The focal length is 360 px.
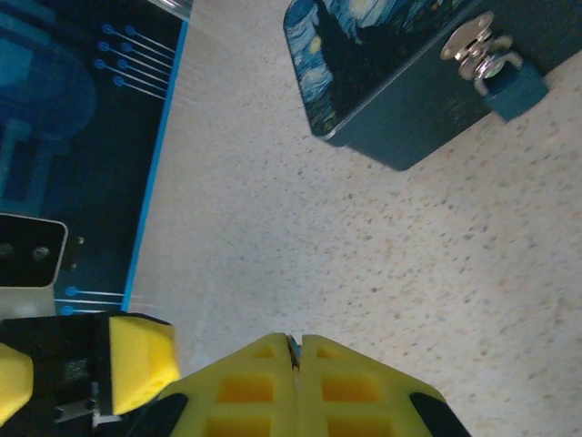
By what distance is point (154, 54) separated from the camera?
768mm

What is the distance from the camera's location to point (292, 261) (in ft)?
1.030

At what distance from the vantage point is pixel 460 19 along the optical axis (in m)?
0.144

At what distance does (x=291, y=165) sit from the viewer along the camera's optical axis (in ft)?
1.128

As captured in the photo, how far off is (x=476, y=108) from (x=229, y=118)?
1.133 ft

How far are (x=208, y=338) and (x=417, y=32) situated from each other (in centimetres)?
36.1

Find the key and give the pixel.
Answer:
(293, 342)

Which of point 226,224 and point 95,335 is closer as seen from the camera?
point 95,335

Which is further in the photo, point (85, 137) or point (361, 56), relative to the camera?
point (85, 137)

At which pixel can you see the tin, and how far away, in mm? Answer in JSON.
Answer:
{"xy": [364, 64], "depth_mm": 181}

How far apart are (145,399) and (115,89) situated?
2.298 ft

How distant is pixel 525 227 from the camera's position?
0.581 ft

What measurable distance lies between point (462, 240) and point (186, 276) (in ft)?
1.240

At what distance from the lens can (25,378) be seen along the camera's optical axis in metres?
0.133

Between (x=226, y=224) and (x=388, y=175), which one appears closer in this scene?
(x=388, y=175)

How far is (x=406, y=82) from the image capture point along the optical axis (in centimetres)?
16.9

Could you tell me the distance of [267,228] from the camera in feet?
1.165

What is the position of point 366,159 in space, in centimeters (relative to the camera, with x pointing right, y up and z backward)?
(5.7, 4.7, -27.0)

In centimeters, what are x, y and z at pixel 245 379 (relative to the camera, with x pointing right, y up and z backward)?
(-0.9, -3.2, -7.2)
